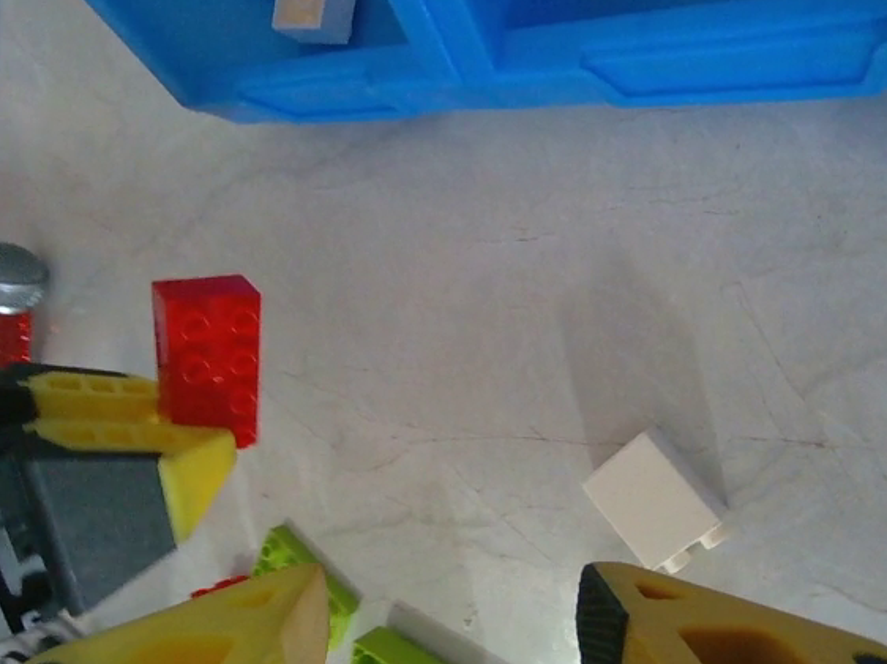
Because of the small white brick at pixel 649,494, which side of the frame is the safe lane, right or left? left
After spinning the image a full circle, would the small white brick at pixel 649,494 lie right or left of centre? right
